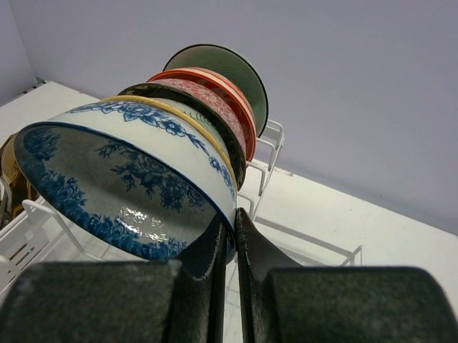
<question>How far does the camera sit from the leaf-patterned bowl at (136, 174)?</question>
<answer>around 7.3 inches</answer>
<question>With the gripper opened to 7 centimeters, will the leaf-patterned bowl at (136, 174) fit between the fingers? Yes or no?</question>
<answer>no</answer>
